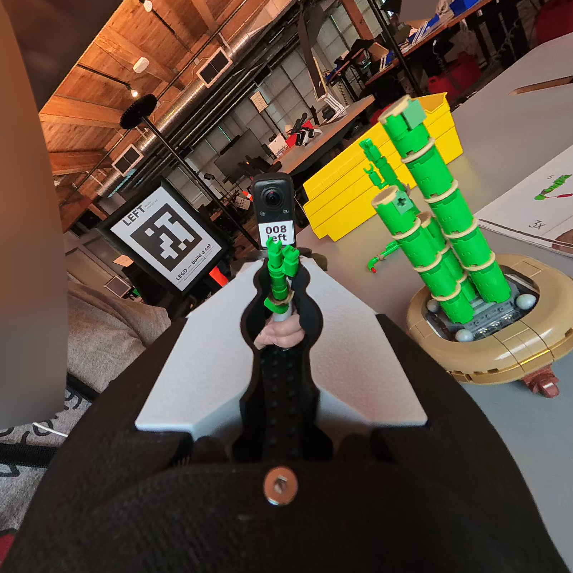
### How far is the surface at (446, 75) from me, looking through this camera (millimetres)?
Roughly 3090 mm

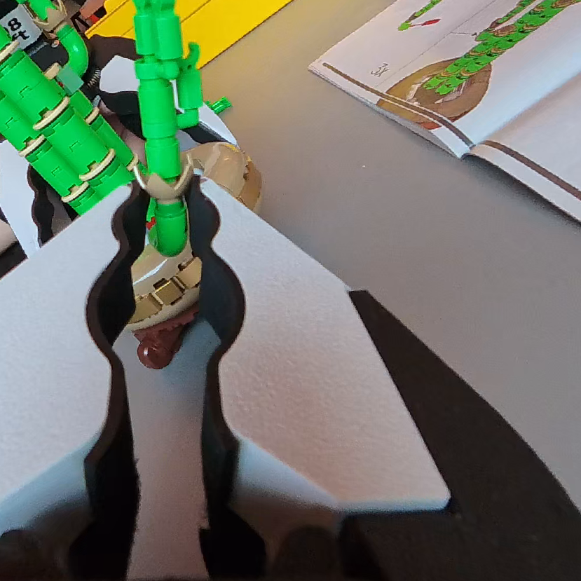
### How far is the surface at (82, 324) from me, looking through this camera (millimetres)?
Roughly 86 mm

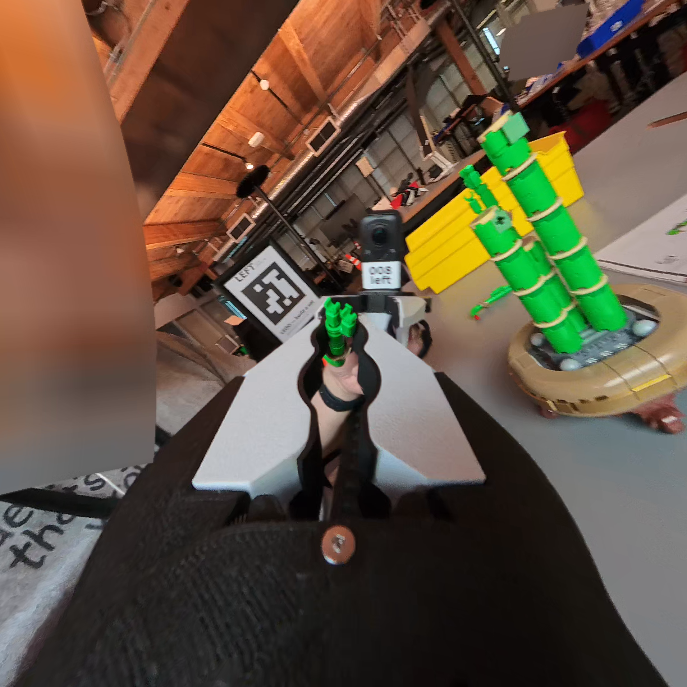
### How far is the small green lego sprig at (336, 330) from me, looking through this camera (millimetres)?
Roughly 128 mm

